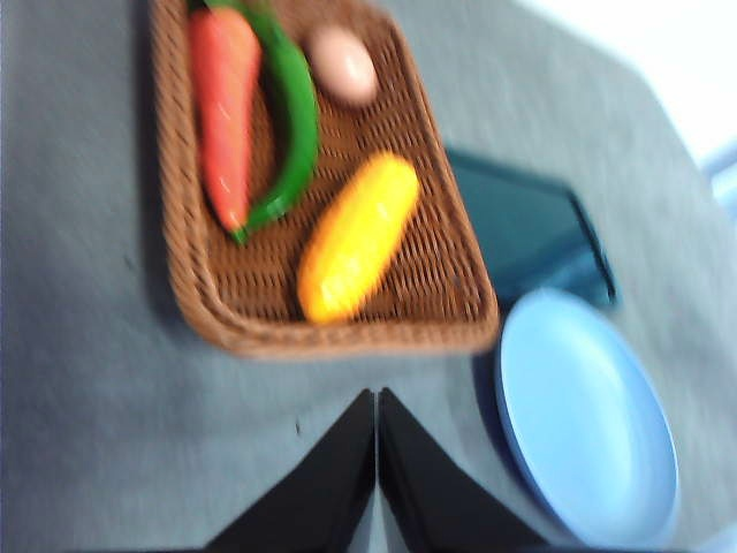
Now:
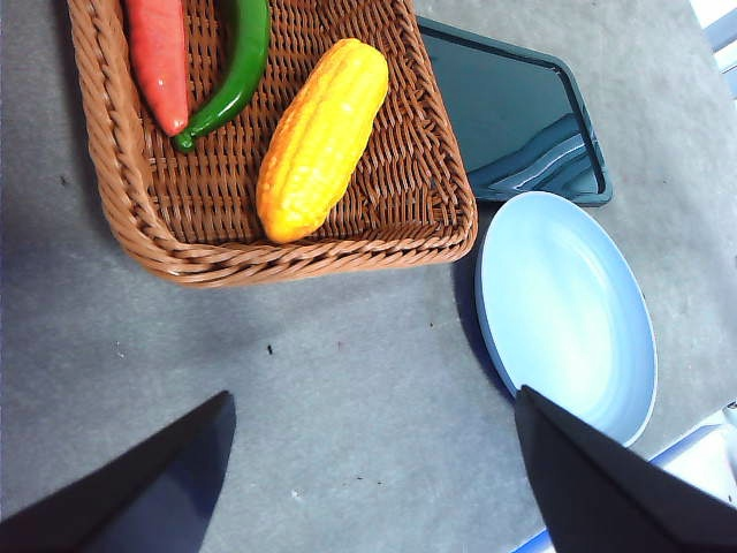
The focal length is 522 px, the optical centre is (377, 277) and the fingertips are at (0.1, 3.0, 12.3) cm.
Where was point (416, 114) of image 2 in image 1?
[440, 219]
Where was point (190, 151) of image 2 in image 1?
[242, 241]
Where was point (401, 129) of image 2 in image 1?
[427, 230]
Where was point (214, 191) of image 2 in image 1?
[258, 278]
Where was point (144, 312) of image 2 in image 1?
[185, 383]
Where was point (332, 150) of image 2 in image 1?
[367, 244]
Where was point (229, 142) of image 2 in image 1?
[274, 236]
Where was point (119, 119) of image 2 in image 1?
[192, 208]
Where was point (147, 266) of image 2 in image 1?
[202, 335]
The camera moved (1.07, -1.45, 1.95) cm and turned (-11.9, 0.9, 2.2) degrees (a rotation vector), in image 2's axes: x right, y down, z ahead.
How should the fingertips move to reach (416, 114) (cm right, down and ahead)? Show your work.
Same point in image 1: (440, 219)
Lens distortion: small
Corrected for the turn = (440, 219) rotated by (11.9, -0.9, -2.2) degrees = (430, 103)
Parallax in x = 430 - 416 = 14 px
Pixels from centre = 430 - 377 = 53 px
Depth = (focal length * move right - pixels from centre * move ahead) / parallax = (522 * 1.07 - 53 * 1.95) / 14 = (558.54 - 103.35) / 14 = 455.19 / 14 = 32.5 cm
Right of the camera = (x - centre x) * depth / focal length = (416 - 377) * 32.5 / 522 = 2.4 cm
Down from the camera = (y - centre y) * depth / focal length = (114 - 277) * 32.5 / 522 = -10.1 cm
Offset = (right, down, depth) - fingertips = (2.4, -10.1, 32.5) - (0.1, 3.0, 12.3) = (2.3, -13.1, 20.2) cm
Would closing now pinch that exact spot? no
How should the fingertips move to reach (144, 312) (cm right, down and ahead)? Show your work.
Same point in image 1: (185, 383)
Lens distortion: small
Corrected for the turn = (185, 383) rotated by (11.9, -0.9, -2.2) degrees = (182, 281)
Parallax in x = 182 - 144 = 38 px
Pixels from centre = 182 - 377 = -195 px
Depth = (focal length * move right - pixels from centre * move ahead) / parallax = (522 * 1.07 - (-195) * 1.95) / 38 = (558.54 - (-380.25)) / 38 = 938.79 / 38 = 24.7 cm
Right of the camera = (x - centre x) * depth / focal length = (144 - 377) * 24.7 / 522 = -11.0 cm
Down from the camera = (y - centre y) * depth / focal length = (312 - 277) * 24.7 / 522 = 1.7 cm
Offset = (right, down, depth) - fingertips = (-11.0, 1.7, 24.7) - (0.1, 3.0, 12.3) = (-11.1, -1.3, 12.4) cm
Would closing now pinch that exact spot? no
